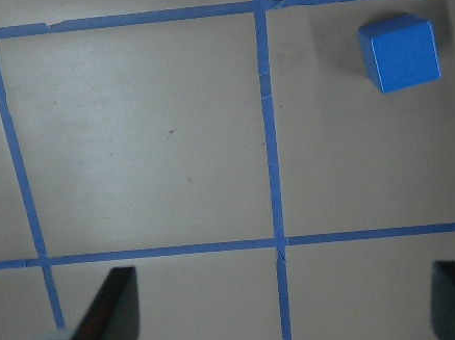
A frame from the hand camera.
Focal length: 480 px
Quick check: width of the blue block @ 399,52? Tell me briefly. 2.4 in wide.
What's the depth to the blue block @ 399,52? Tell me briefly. Depth: 15.1 in.
